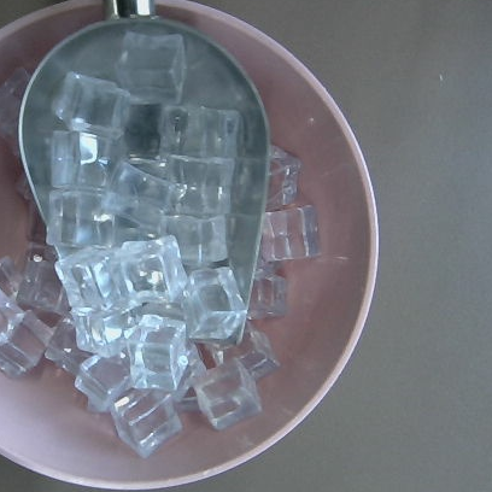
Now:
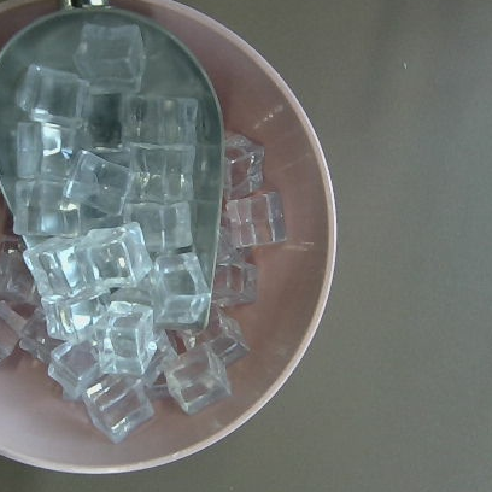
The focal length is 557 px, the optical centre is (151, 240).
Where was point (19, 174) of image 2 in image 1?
[54, 183]
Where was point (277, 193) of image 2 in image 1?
[313, 206]
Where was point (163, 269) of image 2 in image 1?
[198, 283]
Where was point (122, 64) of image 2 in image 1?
[164, 75]
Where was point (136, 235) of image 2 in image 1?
[173, 250]
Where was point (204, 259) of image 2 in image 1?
[240, 274]
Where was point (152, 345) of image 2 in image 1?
[183, 360]
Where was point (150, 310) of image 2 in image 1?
[182, 325]
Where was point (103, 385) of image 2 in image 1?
[130, 398]
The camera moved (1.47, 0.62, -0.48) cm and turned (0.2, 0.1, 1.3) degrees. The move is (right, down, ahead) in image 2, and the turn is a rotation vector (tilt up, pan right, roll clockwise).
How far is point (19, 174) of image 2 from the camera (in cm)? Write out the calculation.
Same point in image 1: (54, 183)
Lens distortion: small
With the camera's turn undone = (54, 183) rotated by (-0.2, -0.1, -1.3) degrees = (52, 187)
Disparity in x = 52 - 19 = 33 px
Pixels from centre = 52 - 151 = -99 px
Depth = (focal length * move right - pixels from centre * move ahead) / disparity = (557 * 1.47 - (-99) * (-0.48)) / 33 = (818.79 - 47.52) / 33 = 771.27 / 33 = 23.4 cm
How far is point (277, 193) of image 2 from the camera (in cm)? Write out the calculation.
Same point in image 1: (313, 206)
Lens distortion: small
With the camera's turn undone = (313, 206) rotated by (-0.2, -0.1, -1.3) degrees = (311, 204)
Disparity in x = 311 - 277 = 34 px
Pixels from centre = 311 - 151 = 160 px
Depth = (focal length * move right - pixels from centre * move ahead) / disparity = (557 * 1.47 - 160 * (-0.48)) / 34 = (818.79 - (-76.8)) / 34 = 895.59 / 34 = 26.3 cm
